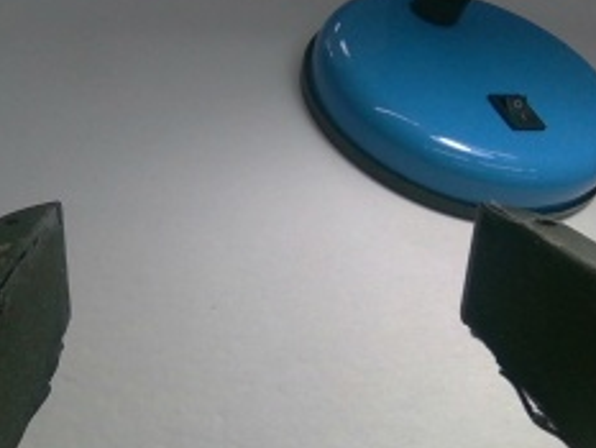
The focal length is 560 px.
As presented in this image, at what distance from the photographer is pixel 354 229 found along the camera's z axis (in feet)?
0.69

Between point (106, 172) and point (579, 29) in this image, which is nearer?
point (106, 172)

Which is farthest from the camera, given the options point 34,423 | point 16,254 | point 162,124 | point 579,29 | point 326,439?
point 579,29

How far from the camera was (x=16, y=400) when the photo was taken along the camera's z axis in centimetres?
6.9

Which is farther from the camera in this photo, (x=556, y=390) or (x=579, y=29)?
(x=579, y=29)

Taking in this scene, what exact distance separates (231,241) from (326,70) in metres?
0.09

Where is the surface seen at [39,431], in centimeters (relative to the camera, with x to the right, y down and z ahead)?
(-6.7, 5.4, 13.4)

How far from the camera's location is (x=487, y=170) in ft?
0.72

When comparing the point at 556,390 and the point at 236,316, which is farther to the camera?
the point at 236,316

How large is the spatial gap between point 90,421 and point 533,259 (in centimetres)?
11.3

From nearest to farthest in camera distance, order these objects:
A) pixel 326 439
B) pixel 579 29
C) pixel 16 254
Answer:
1. pixel 16 254
2. pixel 326 439
3. pixel 579 29

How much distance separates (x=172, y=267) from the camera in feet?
0.58

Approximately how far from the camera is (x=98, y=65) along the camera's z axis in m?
0.23

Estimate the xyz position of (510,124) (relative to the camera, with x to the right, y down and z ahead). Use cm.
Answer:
(8.1, -3.9, 23.3)

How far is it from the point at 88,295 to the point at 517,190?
162 mm

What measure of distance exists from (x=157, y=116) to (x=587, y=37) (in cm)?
28.1

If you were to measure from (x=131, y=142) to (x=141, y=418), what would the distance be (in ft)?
0.36

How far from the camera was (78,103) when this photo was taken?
21.5 centimetres

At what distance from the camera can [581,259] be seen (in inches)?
3.16

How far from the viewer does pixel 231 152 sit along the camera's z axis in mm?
219

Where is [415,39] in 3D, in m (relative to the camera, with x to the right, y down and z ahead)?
(0.051, -0.082, 0.260)

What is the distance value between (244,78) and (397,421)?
16.0cm

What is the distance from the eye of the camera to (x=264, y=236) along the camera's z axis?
0.644 ft
